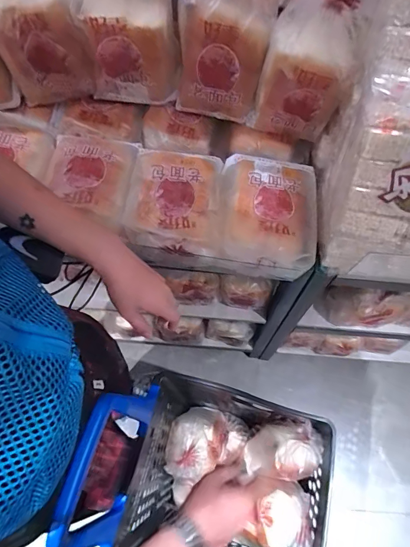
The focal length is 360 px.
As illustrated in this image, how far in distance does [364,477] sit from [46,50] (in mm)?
1491

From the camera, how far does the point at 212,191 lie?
60.8 cm

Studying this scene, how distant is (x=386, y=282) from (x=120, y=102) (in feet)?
1.96

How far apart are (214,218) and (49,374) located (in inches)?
13.45

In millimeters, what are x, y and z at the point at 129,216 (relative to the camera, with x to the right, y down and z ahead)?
(-114, -91, 580)

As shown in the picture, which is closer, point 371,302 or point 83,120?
point 83,120

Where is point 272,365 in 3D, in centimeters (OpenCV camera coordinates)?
(29.1, 37.9, 144.1)

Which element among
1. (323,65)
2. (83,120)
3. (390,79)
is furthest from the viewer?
(83,120)

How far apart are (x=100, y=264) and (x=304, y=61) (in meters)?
0.40

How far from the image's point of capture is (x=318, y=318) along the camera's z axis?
3.103ft

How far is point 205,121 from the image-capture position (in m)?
0.67

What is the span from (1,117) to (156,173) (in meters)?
0.29

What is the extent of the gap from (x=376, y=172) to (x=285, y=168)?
0.20m

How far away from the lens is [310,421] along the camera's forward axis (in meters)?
0.87

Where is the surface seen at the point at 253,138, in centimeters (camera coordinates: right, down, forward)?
(9.6, -24.7, 64.5)

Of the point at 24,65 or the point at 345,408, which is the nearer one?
the point at 24,65

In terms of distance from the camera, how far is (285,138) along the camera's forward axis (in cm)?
63.5

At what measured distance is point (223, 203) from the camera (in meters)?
0.60

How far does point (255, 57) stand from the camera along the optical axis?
1.783 feet

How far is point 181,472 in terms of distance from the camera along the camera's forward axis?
34.15 inches

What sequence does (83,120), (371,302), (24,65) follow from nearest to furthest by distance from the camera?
(24,65) → (83,120) → (371,302)

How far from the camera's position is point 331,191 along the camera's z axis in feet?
1.72

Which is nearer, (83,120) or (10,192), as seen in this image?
(10,192)
